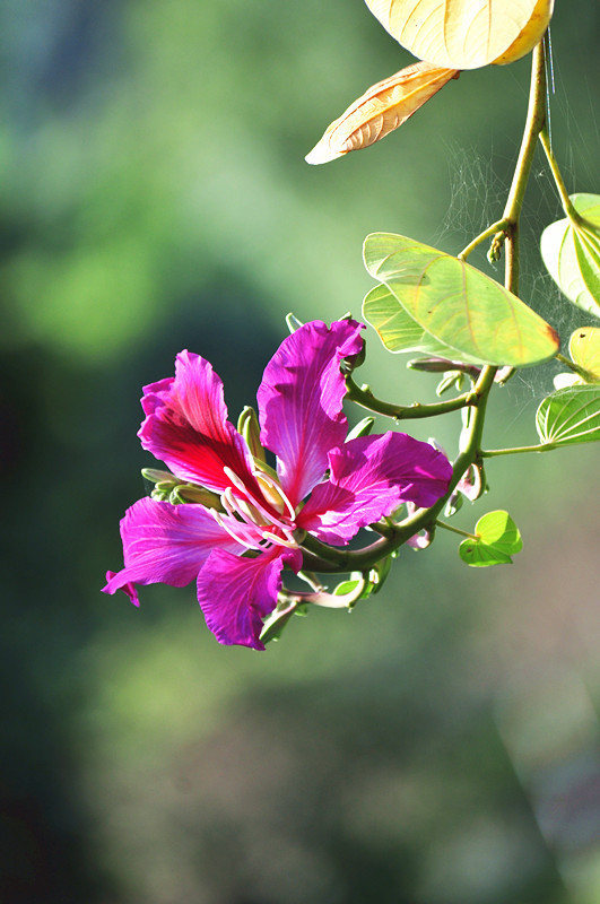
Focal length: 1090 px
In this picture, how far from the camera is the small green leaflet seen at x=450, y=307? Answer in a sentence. It's roughly 321 millimetres from the lens.
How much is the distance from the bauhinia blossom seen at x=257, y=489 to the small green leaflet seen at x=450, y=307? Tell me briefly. Around 98 millimetres.
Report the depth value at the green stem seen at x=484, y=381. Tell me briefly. 364 millimetres.
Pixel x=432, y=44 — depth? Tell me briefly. About 359 millimetres from the camera.
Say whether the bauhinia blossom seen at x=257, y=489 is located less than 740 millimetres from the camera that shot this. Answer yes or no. yes
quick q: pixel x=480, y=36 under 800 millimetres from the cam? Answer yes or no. yes
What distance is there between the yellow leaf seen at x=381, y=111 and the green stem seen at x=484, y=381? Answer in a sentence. My estimate is 111 millimetres.
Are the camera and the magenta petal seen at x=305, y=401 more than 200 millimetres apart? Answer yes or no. yes
